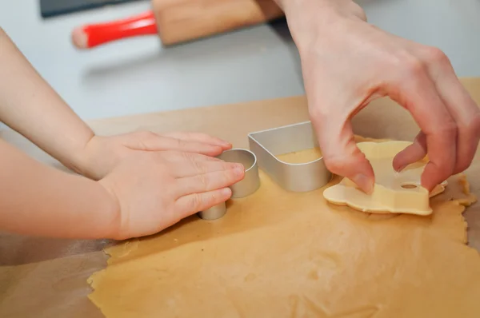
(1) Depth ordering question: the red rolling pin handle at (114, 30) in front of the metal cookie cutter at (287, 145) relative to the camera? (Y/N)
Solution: N
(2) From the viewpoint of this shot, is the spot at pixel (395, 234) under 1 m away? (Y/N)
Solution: Y
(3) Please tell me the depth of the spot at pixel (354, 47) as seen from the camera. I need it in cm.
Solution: Somewhere near 50.3 cm.
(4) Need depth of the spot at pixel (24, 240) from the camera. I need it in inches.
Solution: The camera is 22.0 in from the spot at pixel (24, 240).
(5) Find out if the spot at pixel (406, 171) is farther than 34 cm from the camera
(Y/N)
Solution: Y
